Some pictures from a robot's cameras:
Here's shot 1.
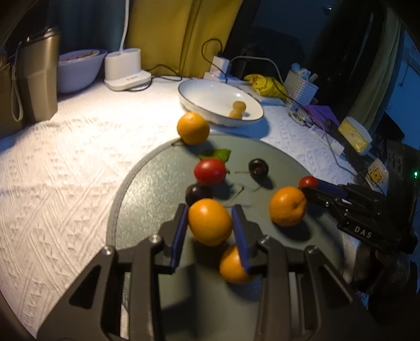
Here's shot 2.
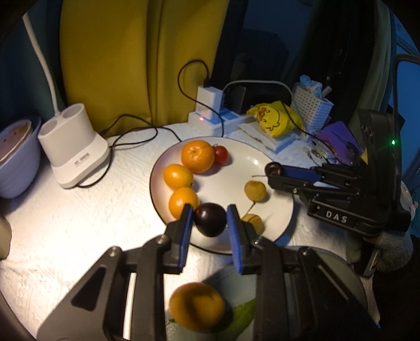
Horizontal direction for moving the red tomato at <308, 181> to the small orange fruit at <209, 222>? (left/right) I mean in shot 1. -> left
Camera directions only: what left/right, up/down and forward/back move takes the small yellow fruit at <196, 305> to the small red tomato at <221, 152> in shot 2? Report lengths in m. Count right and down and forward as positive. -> [0.026, -0.117, 0.149]
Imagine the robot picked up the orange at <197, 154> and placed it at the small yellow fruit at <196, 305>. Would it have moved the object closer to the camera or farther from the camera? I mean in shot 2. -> closer
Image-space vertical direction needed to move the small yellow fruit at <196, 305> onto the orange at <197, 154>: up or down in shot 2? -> up
